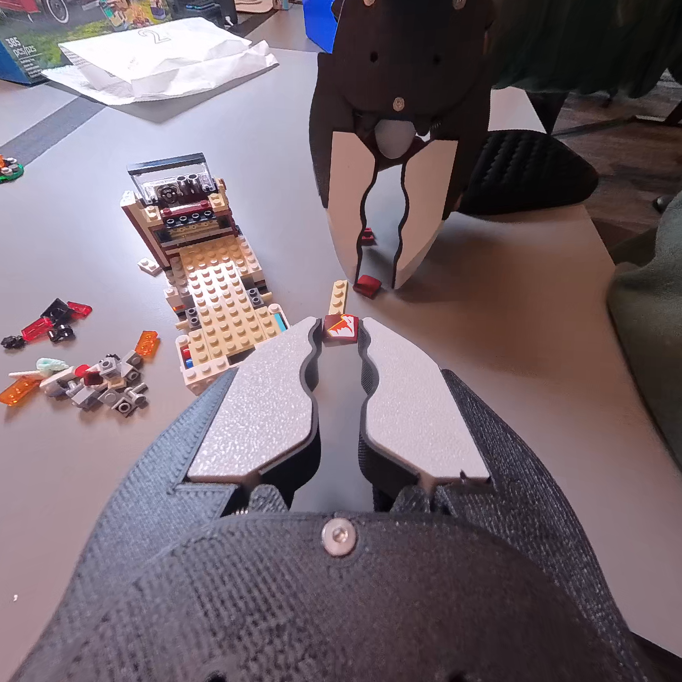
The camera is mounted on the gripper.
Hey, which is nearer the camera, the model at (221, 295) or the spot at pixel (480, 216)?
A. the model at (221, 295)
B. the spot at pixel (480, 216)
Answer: A. the model at (221, 295)
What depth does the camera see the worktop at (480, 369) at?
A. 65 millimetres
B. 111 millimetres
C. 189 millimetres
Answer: C. 189 millimetres
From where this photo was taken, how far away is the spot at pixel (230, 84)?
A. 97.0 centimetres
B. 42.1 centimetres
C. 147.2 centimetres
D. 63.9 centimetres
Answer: B. 42.1 centimetres
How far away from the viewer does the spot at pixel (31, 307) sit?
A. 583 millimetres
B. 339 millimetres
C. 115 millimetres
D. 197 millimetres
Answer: D. 197 millimetres
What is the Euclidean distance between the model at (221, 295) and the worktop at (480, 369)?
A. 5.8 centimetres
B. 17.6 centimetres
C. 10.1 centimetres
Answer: B. 17.6 centimetres
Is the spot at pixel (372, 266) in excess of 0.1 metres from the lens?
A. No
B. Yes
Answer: B. Yes
